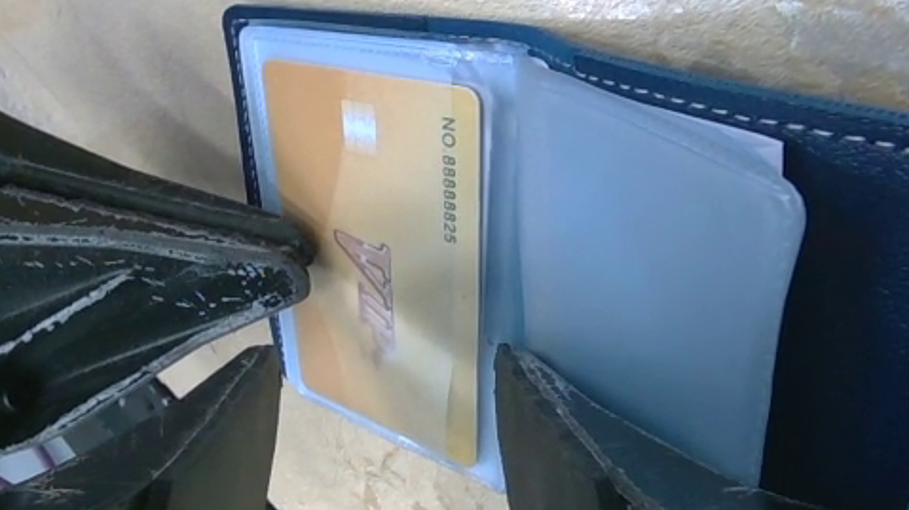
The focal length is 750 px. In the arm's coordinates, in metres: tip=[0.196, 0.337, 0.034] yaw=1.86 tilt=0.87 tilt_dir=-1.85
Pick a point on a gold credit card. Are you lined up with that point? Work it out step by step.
Gold credit card: pixel (378, 152)
Spot straight below the gripper: (428, 338)
Error right in the picture ≈ -0.010 m
Error up in the picture ≈ 0.039 m
Picture right, in the arm's axes = (cos(yaw), sin(yaw)) = (cos(1.86), sin(1.86)) = (-0.285, 0.958)
Picture up, in the arm's axes = (-sin(yaw), cos(yaw)) = (-0.958, -0.285)
Move = error right × picture right + error up × picture up = -0.010 × (-0.285, 0.958) + 0.039 × (-0.958, -0.285) = (-0.035, -0.021) m
Target = tip + move = (0.196, 0.337) + (-0.035, -0.021) = (0.161, 0.316) m
Length of the move = √((-0.035)² + (-0.021)²) = 0.041 m
Lined up (within 0.02 m)? 0.041 ≥ 0.02, so no
